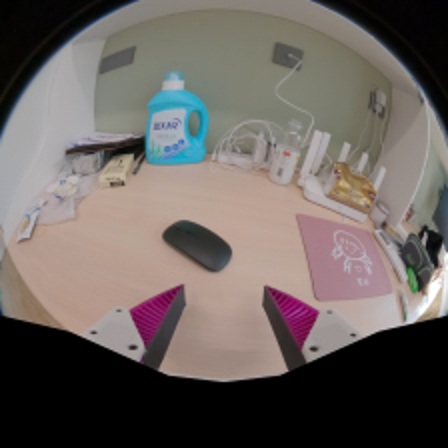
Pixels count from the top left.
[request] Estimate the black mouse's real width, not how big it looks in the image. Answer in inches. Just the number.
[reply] 2.0
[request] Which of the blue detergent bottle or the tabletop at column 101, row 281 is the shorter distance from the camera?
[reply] tabletop
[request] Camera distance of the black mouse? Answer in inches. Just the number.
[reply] 9.7
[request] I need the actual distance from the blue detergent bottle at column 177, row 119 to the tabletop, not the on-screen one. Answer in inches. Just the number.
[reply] 15.9
